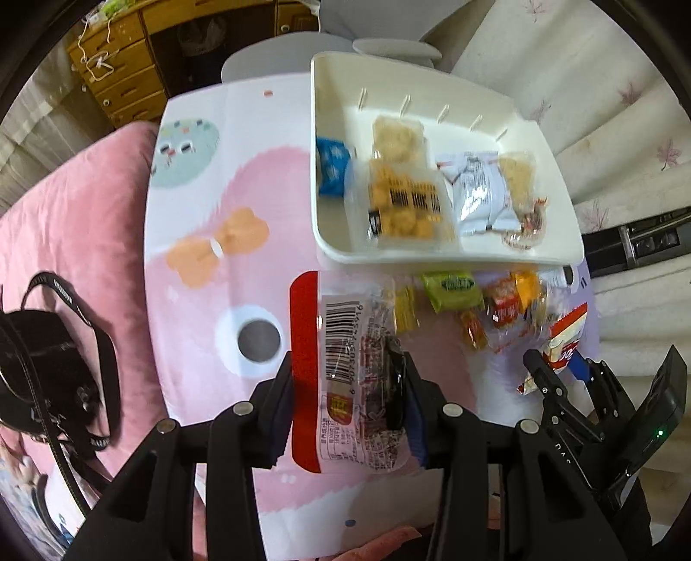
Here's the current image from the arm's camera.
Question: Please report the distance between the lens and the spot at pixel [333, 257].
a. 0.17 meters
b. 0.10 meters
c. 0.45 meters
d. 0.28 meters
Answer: a.

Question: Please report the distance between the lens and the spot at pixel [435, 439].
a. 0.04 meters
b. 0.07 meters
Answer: b.

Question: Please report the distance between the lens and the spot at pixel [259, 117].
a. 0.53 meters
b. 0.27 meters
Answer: b.

